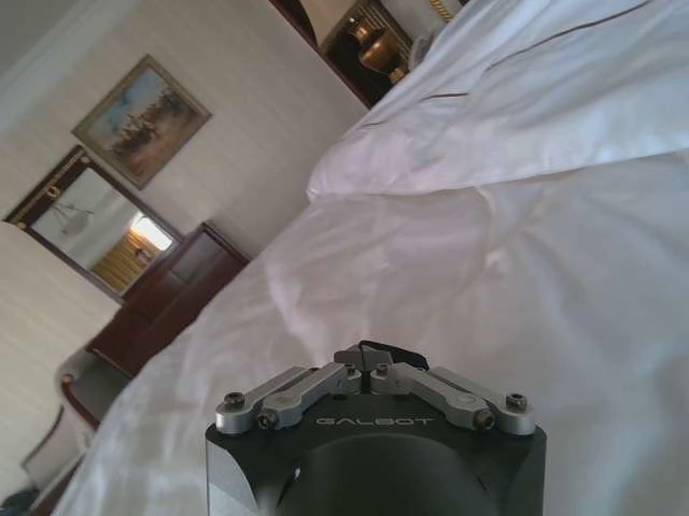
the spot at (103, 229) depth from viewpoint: 10.4 feet
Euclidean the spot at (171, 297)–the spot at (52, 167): 4.4 feet
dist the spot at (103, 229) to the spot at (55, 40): 4.5 feet
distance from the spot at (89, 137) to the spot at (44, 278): 3.7 feet
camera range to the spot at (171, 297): 9.6 feet
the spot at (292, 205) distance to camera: 11.4 feet
